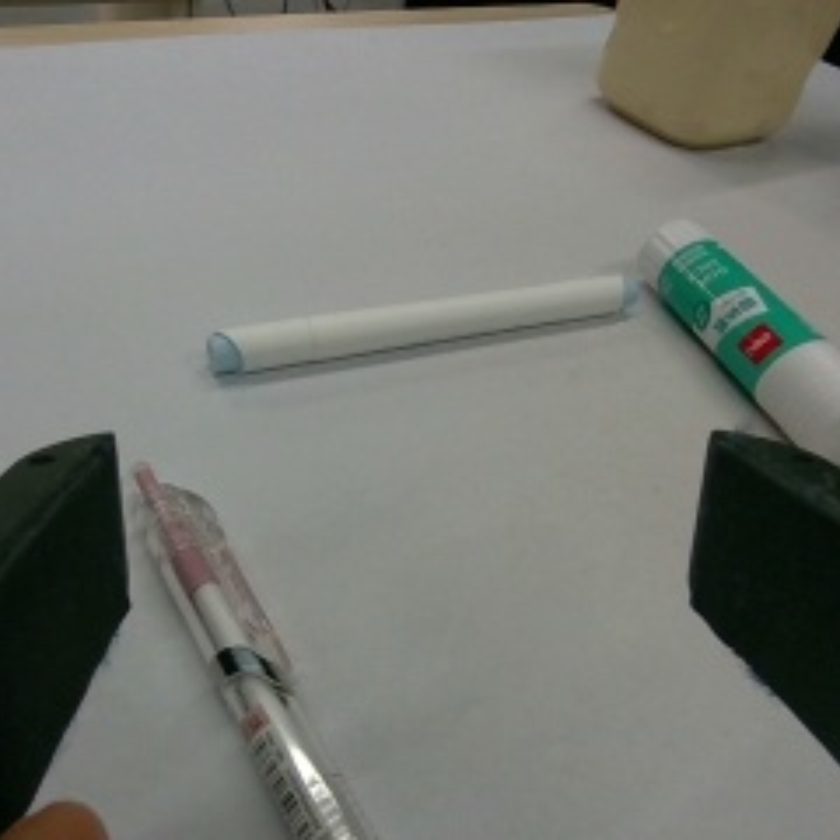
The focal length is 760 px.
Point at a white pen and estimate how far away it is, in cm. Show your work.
Pixel: (222, 617)
Endpoints: (217, 670), (276, 641)
Size in the image = sqrt((276 - 217)**2 + (670 - 641)**2) = 66 px
Real size ~ 1.3 cm
Distance = focal length * real size / size in the image = 760 * 1.3 / 66 = 15.0 cm
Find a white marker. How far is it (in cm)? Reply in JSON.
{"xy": [369, 330], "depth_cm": 22.1}
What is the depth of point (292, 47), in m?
0.424
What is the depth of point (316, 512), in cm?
18.1
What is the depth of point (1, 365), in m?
0.204
